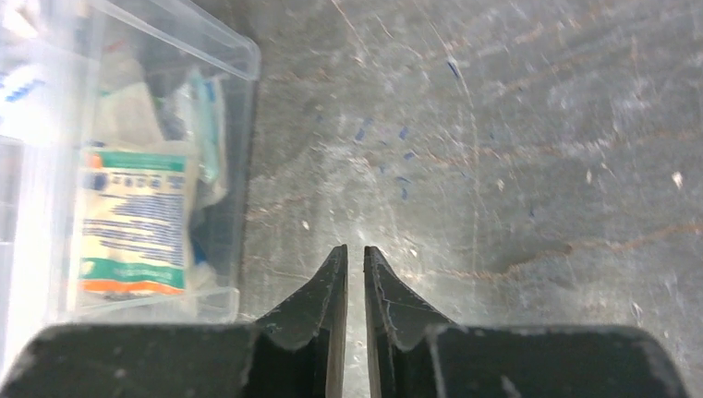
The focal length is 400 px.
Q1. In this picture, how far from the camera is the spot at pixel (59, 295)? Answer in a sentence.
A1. Its depth is about 6.4 inches.

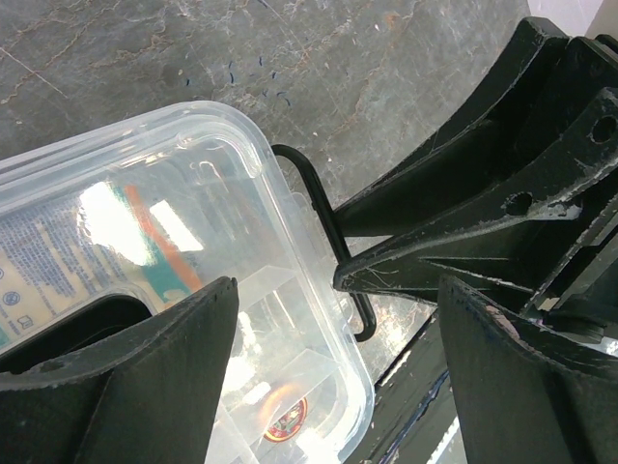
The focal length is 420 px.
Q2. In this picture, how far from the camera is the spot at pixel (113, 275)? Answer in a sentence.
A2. Its depth is about 10.0 inches.

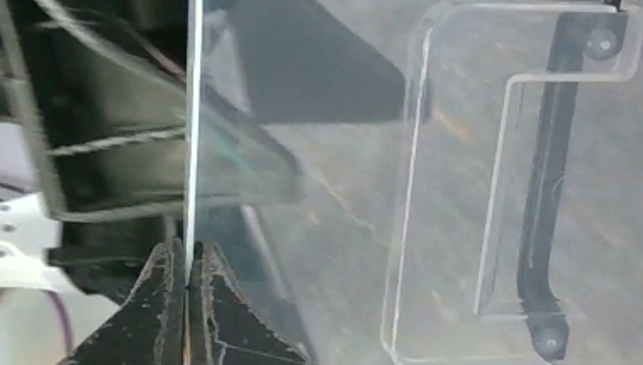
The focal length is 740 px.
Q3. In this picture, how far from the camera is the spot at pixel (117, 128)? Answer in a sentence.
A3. Its depth is about 8.8 inches.

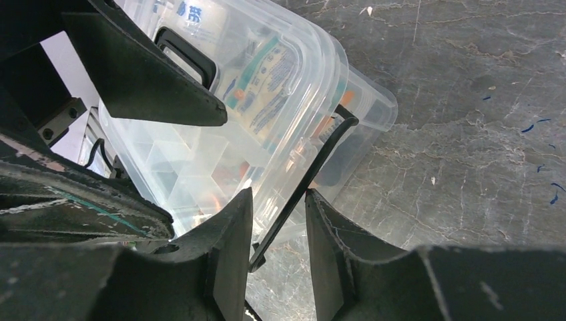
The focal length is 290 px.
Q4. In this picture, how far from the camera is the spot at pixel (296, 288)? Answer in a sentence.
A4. Its depth is about 11.5 inches.

